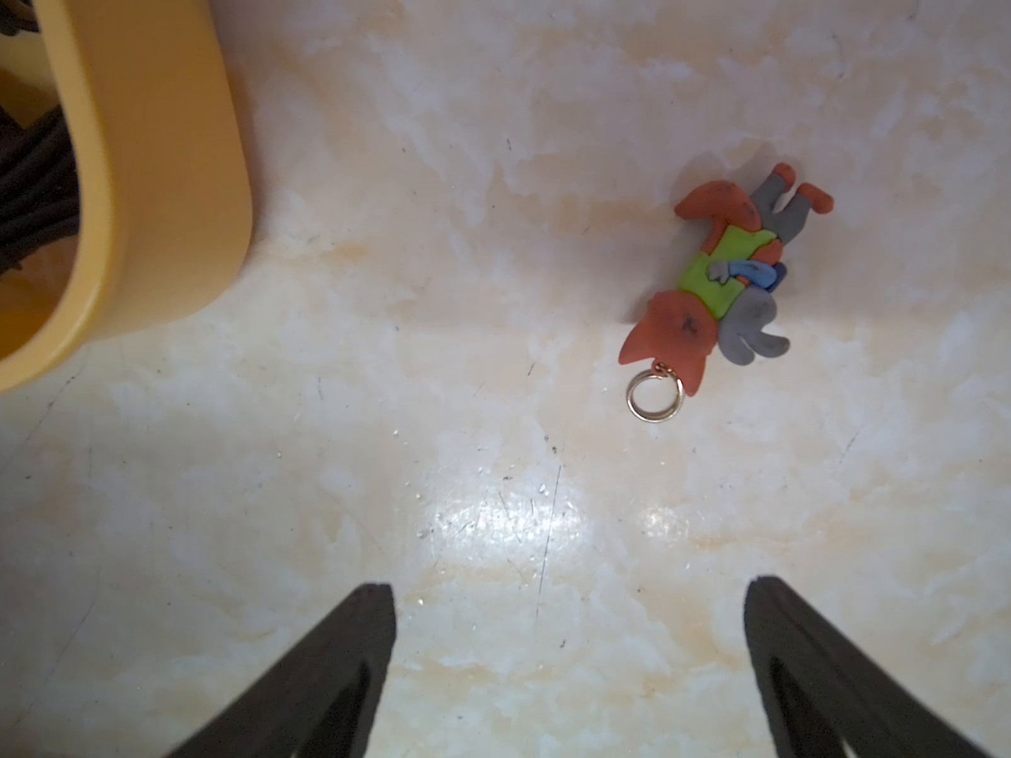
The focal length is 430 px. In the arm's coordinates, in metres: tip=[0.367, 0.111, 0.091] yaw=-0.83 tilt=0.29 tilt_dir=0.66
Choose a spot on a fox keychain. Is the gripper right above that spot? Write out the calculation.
Fox keychain: pixel (718, 309)
Spot straight below the gripper: (560, 467)
Gap right in the picture ≈ 0.053 m
Gap up in the picture ≈ 0.063 m
Picture right, in the arm's axes = (cos(yaw), sin(yaw)) = (cos(-0.83), sin(-0.83)) = (0.675, -0.738)
Picture up, in the arm's axes = (-sin(yaw), cos(yaw)) = (0.738, 0.675)
Move = gap right × picture right + gap up × picture up = 0.053 × (0.675, -0.738) + 0.063 × (0.738, 0.675) = (0.082, 0.003) m
Target = tip + move = (0.367, 0.111) + (0.082, 0.003) = (0.449, 0.114) m
Length of the move = √(0.082² + 0.003²) = 0.082 m
Lined up (within 0.02 m)? 0.082 ≥ 0.02, so no
